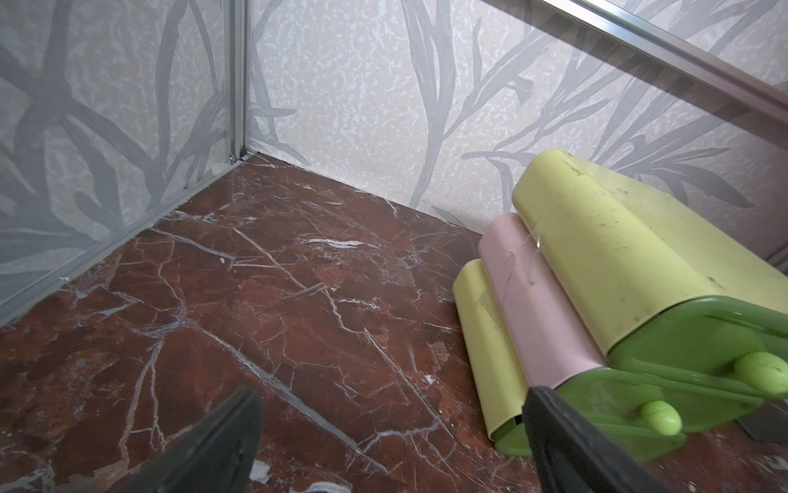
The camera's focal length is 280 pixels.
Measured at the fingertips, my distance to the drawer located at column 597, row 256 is nineteen centimetres.
